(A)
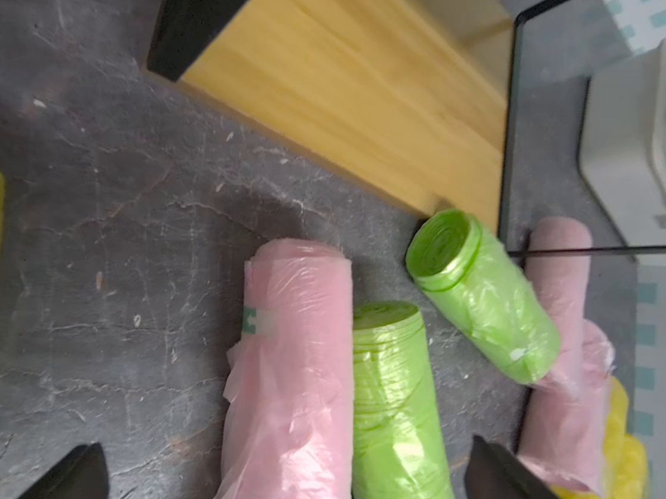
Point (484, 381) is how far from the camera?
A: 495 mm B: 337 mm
B
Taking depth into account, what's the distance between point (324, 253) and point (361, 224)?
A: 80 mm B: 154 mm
A
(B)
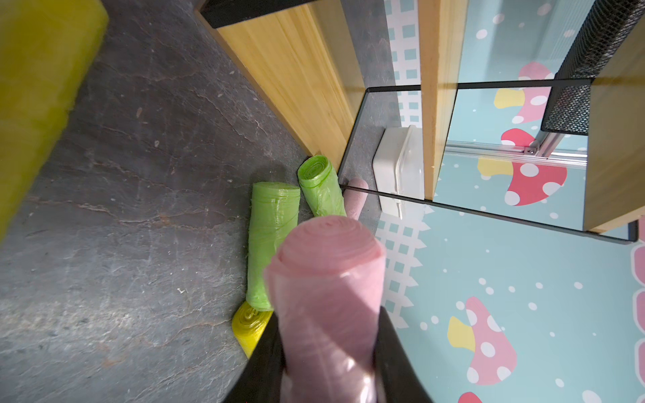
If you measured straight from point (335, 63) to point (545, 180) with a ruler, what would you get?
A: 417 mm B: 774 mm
B
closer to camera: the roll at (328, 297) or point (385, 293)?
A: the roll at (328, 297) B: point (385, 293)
A
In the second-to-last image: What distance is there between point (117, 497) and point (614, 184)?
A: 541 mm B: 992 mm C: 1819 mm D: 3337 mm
A
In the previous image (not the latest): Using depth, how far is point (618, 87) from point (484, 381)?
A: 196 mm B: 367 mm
B
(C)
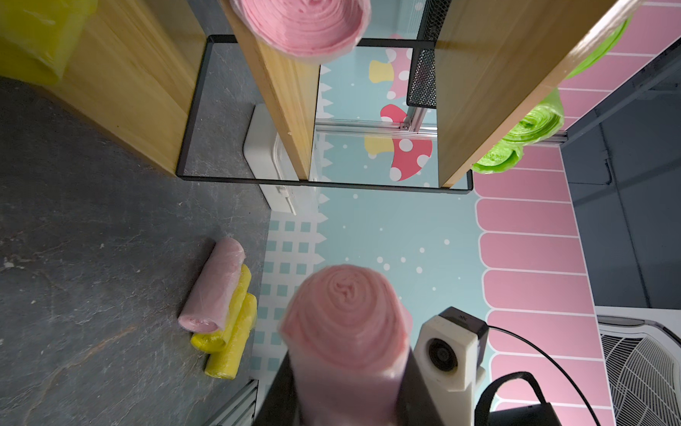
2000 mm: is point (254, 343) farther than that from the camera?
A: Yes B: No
B
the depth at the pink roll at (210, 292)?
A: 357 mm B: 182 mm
A
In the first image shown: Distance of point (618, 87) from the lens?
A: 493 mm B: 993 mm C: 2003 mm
A
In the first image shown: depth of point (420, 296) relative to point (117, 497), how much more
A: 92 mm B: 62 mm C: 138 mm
C
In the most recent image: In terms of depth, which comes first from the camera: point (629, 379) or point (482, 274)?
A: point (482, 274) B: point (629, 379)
A
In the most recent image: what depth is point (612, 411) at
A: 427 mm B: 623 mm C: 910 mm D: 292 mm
B
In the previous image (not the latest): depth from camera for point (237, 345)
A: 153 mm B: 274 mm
B
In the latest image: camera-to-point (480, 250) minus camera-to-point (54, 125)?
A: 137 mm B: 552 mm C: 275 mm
B
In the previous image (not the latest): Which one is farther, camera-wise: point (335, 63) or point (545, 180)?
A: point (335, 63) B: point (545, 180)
B
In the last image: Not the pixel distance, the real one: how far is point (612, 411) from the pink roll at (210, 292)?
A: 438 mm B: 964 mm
B
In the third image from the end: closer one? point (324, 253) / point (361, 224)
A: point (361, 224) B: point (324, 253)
B
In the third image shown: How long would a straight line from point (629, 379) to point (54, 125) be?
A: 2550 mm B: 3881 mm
A
